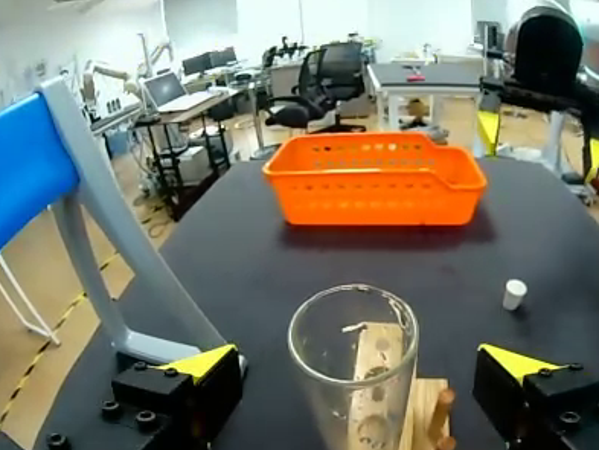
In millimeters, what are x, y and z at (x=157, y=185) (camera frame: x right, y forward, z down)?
(-1244, 2616, -341)

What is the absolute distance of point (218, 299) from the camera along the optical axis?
0.361 meters

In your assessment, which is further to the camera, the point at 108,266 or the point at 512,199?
the point at 108,266

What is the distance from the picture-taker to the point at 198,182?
2481 mm

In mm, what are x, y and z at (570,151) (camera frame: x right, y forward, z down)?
(2699, 2363, -784)

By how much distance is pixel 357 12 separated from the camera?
13.490 feet

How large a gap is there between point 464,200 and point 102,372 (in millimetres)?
482

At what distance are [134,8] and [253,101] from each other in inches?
174.49

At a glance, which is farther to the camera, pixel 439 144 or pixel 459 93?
pixel 439 144

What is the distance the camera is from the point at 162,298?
0.712ft

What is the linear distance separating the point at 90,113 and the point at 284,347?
501.2 centimetres

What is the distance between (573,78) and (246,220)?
471 mm

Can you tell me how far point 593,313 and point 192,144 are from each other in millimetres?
2996

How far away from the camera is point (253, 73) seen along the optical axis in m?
2.263

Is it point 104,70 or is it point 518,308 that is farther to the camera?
point 104,70

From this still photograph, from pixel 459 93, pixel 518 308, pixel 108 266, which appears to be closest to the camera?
pixel 518 308

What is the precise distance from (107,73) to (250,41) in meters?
3.389

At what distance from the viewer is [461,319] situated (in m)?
0.278

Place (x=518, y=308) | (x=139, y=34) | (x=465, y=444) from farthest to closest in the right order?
1. (x=139, y=34)
2. (x=518, y=308)
3. (x=465, y=444)

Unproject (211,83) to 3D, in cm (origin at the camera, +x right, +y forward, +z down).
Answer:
(-151.5, 480.6, -228.6)

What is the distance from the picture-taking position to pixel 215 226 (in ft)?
1.642

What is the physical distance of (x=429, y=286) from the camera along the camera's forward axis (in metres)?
0.324

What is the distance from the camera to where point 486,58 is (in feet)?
11.909
